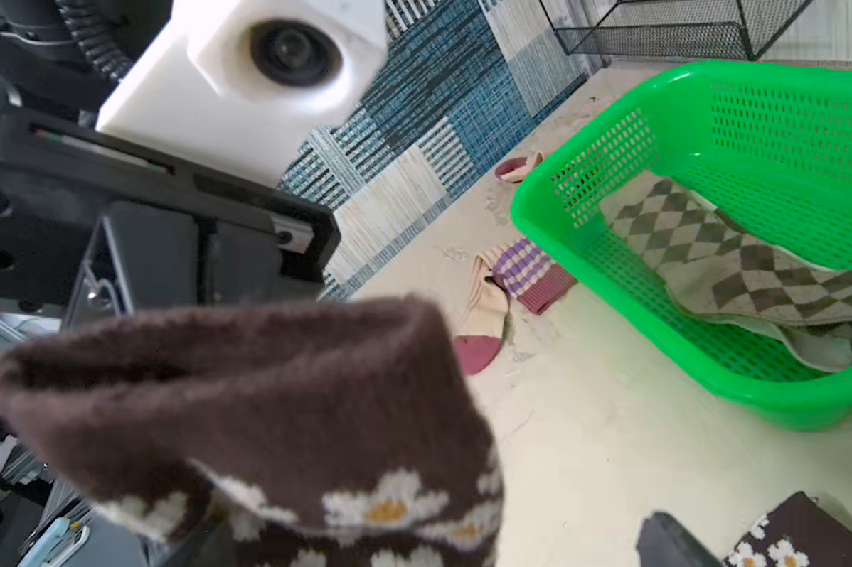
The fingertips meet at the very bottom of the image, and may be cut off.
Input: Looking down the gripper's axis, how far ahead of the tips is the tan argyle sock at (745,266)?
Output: 0.300 metres
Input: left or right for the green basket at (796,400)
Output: right
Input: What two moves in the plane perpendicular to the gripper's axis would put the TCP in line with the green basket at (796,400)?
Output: right: 0.199 metres, then down: 0.089 metres
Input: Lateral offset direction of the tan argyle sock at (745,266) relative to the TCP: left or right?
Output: right
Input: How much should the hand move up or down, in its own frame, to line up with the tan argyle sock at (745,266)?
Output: down: 0.084 metres
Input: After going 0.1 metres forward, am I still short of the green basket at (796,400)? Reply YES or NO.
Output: YES
